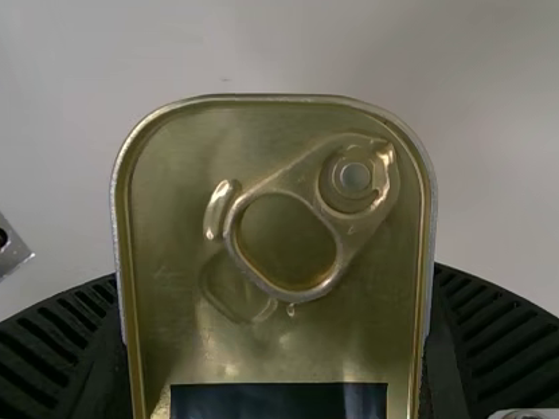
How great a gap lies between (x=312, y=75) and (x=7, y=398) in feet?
0.543

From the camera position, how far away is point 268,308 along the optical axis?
92mm

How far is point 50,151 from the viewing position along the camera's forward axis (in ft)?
0.749

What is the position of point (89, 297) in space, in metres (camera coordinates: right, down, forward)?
(-0.037, 0.017, 0.105)

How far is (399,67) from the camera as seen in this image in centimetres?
20.8

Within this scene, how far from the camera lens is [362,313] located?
0.091 metres

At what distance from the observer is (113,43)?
0.717 feet

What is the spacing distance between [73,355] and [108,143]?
0.492ft

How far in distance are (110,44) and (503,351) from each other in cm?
19.3

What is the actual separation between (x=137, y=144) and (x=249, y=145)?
0.060 ft

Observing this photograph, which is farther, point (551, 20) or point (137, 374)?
point (551, 20)

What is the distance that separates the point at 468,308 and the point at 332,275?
2.7cm

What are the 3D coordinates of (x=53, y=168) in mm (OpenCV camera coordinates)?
(-94, -17, 229)

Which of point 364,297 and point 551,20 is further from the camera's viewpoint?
point 551,20

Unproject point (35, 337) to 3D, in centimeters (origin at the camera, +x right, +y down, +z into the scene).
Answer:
(-4.1, 2.1, 9.0)

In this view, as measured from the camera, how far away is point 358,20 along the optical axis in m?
0.207

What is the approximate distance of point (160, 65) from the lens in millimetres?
218

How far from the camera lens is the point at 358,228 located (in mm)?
89

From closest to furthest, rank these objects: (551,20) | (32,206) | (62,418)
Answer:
1. (62,418)
2. (551,20)
3. (32,206)

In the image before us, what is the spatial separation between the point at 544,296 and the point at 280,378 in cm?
16.7

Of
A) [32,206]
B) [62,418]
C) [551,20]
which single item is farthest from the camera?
[32,206]

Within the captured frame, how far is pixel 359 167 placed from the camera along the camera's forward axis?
0.088 m

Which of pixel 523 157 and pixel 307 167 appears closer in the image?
pixel 307 167
